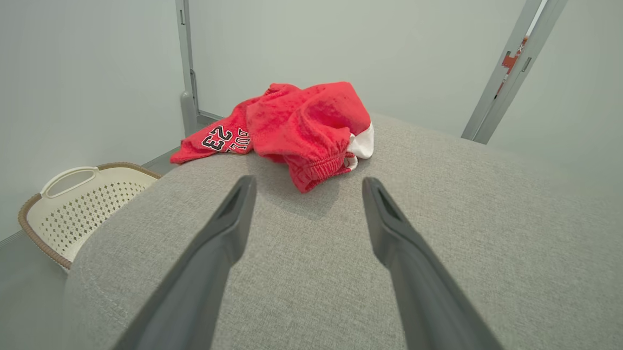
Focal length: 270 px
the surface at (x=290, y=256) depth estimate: 9.0 inches
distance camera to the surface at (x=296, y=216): 10.3 inches
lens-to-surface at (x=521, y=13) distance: 23.4 inches
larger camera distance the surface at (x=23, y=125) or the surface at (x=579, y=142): The surface at (x=579, y=142)
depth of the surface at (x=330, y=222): 10.3 inches
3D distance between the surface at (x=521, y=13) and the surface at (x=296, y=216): 28.6 inches
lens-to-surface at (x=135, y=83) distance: 24.0 inches
